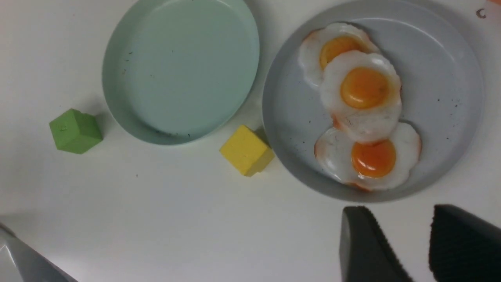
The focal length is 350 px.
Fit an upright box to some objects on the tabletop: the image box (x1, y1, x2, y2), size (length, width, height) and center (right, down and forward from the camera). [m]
yellow cube: [220, 125, 274, 177], [0.039, 0.035, 0.034], [0.001, 0.012, 0.341] m
green cube: [49, 109, 103, 154], [0.041, 0.039, 0.037], [-0.192, -0.009, 0.409] m

